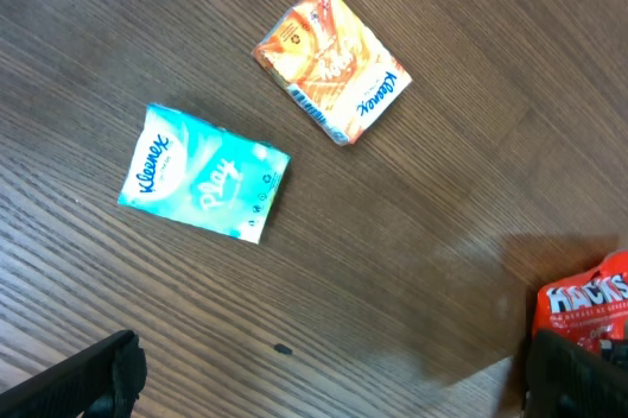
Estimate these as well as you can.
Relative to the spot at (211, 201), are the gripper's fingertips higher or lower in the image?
lower
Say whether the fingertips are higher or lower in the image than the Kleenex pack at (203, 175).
lower
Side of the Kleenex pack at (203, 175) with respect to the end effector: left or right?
left
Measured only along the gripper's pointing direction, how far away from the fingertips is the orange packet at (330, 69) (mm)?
146 millimetres
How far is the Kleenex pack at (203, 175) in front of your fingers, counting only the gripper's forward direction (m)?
0.109 metres
